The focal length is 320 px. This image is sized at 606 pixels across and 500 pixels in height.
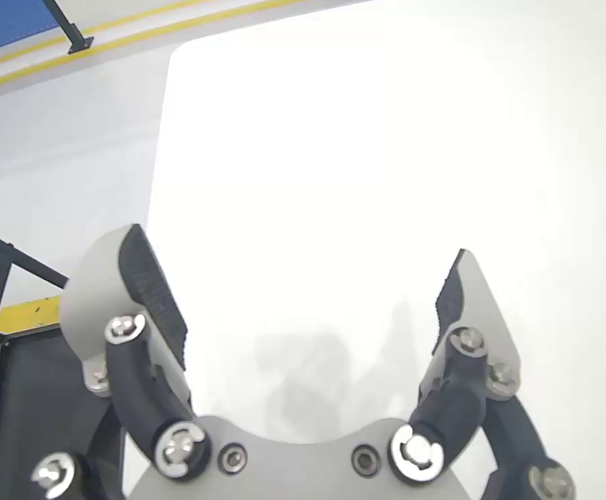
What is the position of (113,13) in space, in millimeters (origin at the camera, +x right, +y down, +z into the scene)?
(-1109, -1384, 1712)

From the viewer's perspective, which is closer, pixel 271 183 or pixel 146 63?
pixel 271 183

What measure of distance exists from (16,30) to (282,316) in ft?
8.99

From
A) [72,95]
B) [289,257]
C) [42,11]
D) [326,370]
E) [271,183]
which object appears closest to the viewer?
[326,370]

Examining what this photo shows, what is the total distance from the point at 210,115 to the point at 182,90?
0.07m

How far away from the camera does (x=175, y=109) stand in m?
0.33

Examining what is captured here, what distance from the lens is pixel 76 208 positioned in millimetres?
1180

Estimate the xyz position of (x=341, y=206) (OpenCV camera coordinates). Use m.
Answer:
(0.029, -0.032, 0.239)

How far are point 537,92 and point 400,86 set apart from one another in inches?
4.66

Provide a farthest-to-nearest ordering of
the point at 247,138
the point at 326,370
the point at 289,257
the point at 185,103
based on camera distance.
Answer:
the point at 185,103, the point at 247,138, the point at 289,257, the point at 326,370

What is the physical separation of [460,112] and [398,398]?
0.24 m

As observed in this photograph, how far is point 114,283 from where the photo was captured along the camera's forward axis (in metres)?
0.09

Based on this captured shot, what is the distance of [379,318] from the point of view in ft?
0.65

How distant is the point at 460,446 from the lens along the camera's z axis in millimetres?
66

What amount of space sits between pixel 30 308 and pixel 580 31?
1.45 meters

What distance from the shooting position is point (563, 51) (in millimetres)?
293

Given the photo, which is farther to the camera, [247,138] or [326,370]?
[247,138]

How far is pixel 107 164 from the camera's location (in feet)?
4.18

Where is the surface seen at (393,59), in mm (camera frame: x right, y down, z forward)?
(93, -197, 321)

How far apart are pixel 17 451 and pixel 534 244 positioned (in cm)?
108.5

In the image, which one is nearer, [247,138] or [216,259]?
[216,259]

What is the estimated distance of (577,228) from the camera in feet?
0.68

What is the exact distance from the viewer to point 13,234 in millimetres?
1145
